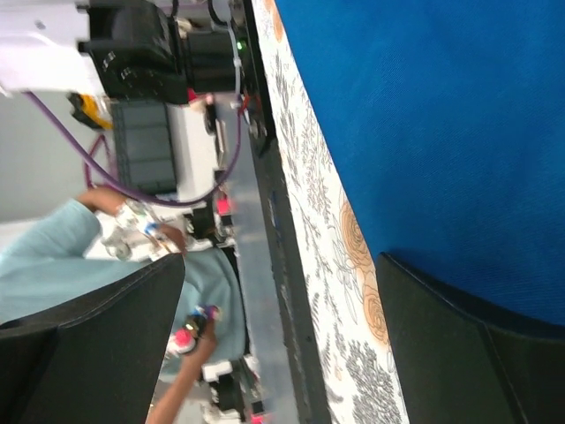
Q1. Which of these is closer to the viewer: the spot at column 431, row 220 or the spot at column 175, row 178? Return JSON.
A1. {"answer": "spot at column 431, row 220"}

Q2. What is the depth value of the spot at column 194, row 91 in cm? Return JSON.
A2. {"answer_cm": 35.0}

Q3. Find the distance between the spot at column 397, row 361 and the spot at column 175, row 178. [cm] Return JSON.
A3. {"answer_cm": 226.5}

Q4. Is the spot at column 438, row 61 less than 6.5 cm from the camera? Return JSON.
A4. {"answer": false}

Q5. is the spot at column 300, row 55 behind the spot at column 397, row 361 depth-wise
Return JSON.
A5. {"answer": true}

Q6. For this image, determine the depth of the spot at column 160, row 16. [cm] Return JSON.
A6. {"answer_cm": 31.9}

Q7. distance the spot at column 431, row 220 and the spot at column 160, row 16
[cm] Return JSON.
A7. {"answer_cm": 32.0}

